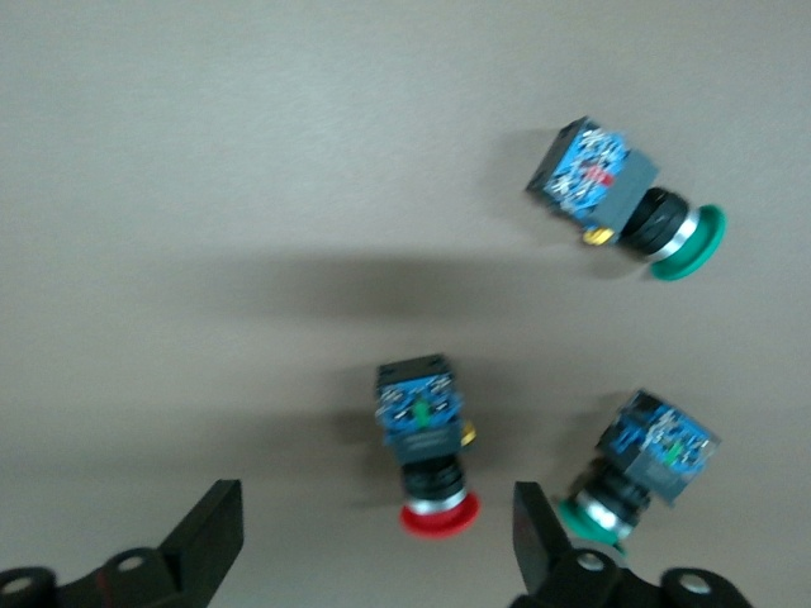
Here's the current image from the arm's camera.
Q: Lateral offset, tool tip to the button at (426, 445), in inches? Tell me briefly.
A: It's 0.7 in to the right.
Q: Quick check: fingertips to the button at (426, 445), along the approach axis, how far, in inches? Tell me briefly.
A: 2.1 in.
